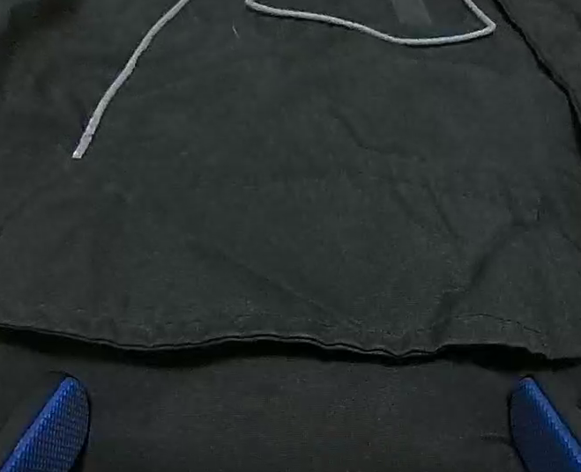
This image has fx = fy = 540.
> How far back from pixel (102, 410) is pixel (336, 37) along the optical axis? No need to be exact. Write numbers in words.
Nine centimetres.
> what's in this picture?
A dark, slightly wrinkled garment with a light grey cord lies on a dark fabric surface, with two blue gripper fingertips at the bottom corners.
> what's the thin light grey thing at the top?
a cord, likely a drawstring
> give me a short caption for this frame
Dark garment laid flat, seen between gripper fingers
